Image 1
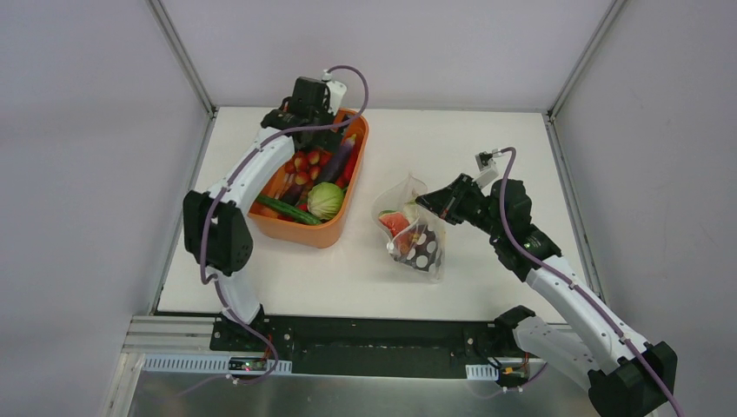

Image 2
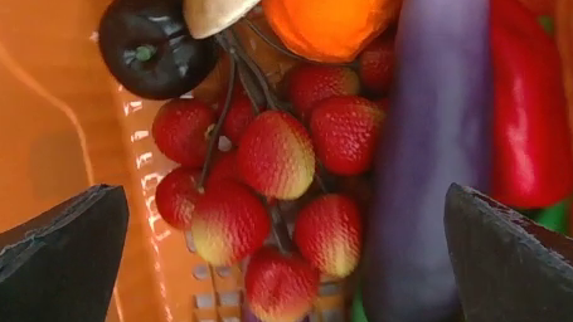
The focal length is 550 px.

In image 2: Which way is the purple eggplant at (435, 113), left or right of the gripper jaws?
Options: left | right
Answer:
right
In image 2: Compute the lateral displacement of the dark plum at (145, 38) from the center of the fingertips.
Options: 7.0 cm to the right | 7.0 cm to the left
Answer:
7.0 cm to the left
